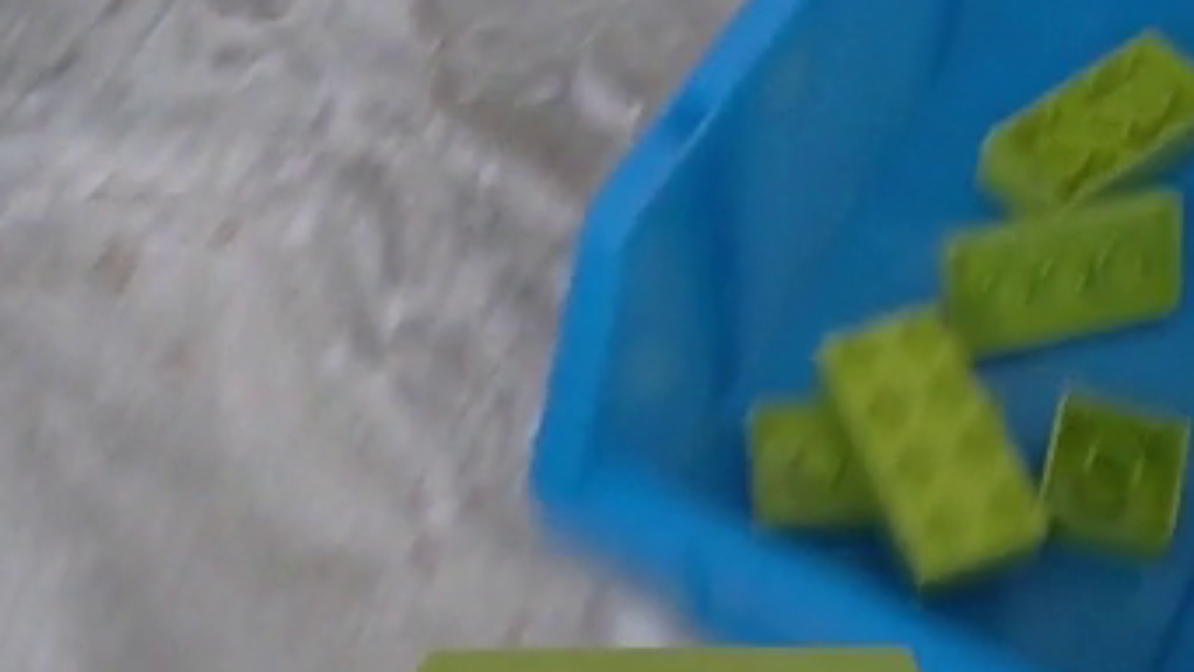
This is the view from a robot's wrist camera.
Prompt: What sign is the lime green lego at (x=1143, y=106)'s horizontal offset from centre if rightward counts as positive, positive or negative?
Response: positive

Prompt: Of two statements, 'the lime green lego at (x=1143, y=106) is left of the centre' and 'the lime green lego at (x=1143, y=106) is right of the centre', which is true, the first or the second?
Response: the second

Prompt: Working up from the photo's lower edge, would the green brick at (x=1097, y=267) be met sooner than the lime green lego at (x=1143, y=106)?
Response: yes

